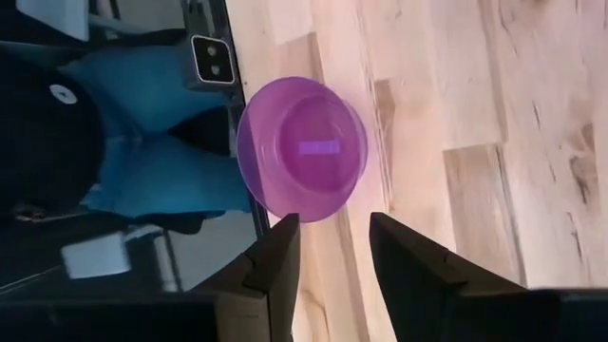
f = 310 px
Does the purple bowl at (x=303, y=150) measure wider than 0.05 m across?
Yes
